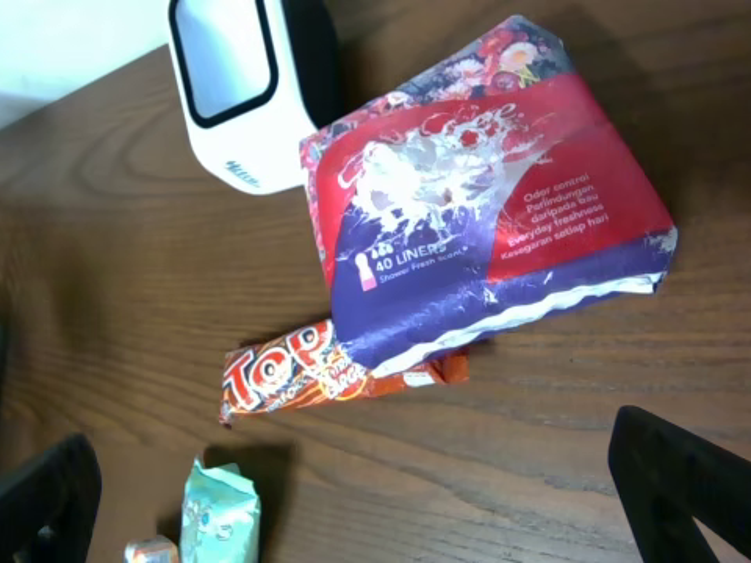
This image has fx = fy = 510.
Give the two-axis move, ignoring depth, that centers the gripper on the teal packet seen at <221, 513>. [inches] Digits only. Positive means right and down.
Answer:
(-2.7, 6.8)
Question for the scene: gripper goes 9 inches ahead in its facing direction — is the teal packet seen at <221, 513> still beyond it? Return a boolean.
Answer:
false
